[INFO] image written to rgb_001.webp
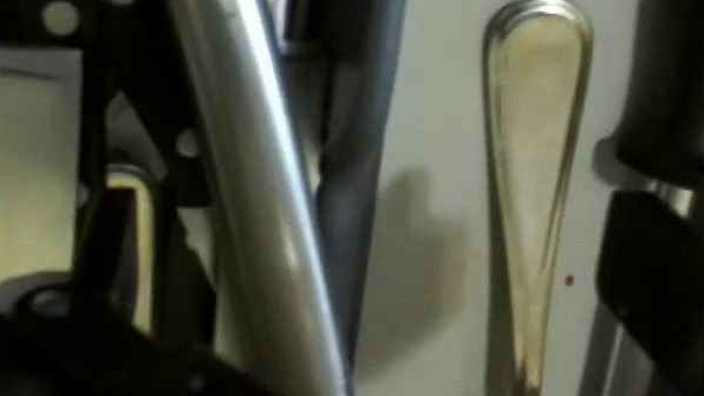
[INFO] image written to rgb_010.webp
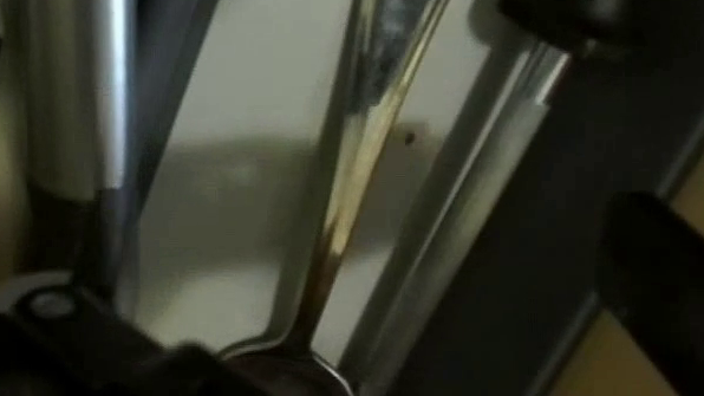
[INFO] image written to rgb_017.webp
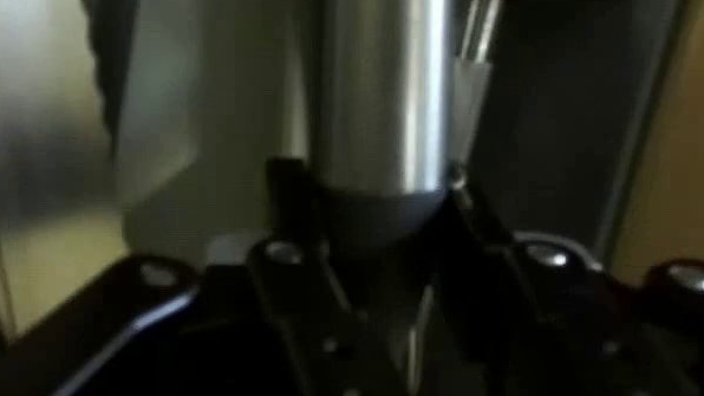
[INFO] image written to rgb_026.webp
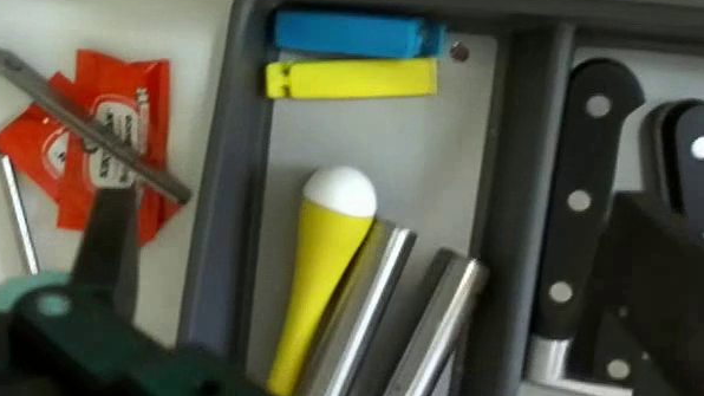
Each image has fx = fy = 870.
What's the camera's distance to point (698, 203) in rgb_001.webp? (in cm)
25.0
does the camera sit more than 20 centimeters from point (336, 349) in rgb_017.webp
No
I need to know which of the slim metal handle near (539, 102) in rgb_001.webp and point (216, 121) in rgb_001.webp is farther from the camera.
slim metal handle near (539, 102) in rgb_001.webp
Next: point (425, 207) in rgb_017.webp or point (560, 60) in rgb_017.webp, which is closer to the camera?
point (425, 207) in rgb_017.webp
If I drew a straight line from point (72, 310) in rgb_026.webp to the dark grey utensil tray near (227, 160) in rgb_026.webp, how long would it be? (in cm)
20.7
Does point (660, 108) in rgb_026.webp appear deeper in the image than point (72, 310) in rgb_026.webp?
Yes
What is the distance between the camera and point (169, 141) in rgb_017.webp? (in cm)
18.6
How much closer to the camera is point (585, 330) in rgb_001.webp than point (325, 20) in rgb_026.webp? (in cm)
4.7
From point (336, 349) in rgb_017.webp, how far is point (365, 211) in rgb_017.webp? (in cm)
5.2
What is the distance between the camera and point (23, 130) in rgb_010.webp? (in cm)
17.5
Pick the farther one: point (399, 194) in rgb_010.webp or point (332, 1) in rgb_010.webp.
point (399, 194) in rgb_010.webp
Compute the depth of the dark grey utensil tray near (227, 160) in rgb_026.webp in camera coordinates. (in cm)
31.6
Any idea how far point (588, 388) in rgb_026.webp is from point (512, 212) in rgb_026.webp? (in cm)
6.8
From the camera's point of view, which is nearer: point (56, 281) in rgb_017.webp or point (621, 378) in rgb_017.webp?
point (621, 378) in rgb_017.webp
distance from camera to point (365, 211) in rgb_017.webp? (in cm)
15.1
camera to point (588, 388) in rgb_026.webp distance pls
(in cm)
33.3
